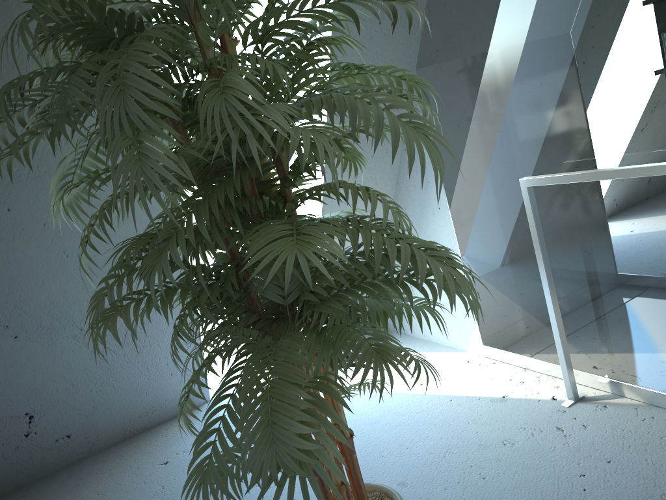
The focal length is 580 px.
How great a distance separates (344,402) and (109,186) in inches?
55.1

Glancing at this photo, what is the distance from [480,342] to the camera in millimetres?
2739

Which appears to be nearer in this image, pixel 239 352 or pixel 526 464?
pixel 239 352

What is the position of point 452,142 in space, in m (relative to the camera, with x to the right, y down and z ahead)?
(0.51, -0.46, 2.44)

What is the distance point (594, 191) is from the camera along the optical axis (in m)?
1.92

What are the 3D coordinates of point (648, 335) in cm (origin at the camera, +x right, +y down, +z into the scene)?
(105, 29, 192)

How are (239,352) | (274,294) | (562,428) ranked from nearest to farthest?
(274,294) < (239,352) < (562,428)

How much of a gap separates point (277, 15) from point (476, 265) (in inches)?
66.4

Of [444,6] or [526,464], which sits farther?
[444,6]

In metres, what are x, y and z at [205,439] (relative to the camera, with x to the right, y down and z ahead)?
(-0.26, 0.39, 1.18)

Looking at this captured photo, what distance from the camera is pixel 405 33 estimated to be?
2359mm

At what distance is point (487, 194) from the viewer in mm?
2367

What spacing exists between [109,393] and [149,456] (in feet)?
1.14

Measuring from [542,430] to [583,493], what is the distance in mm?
367

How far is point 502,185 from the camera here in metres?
2.28

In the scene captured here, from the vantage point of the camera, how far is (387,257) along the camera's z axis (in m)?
1.09

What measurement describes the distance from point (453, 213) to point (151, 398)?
174 cm

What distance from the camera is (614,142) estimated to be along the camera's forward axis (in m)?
1.80

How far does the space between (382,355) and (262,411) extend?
24 cm

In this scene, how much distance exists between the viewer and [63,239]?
6.82ft

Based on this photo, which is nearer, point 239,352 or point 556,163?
point 239,352

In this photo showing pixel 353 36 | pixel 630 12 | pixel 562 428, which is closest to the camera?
pixel 630 12

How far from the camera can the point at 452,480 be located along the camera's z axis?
1.90 m
